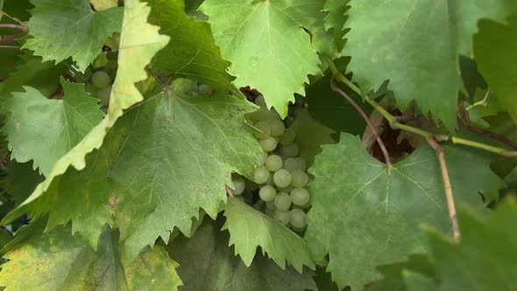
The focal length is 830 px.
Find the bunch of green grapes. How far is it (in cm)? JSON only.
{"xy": [277, 171], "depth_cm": 69.7}
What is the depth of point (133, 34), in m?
0.521
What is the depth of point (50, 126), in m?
0.652
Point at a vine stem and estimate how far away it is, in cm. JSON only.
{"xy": [446, 188], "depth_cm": 59.1}
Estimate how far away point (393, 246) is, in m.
0.599
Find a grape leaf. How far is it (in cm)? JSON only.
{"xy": [155, 171], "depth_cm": 61.9}
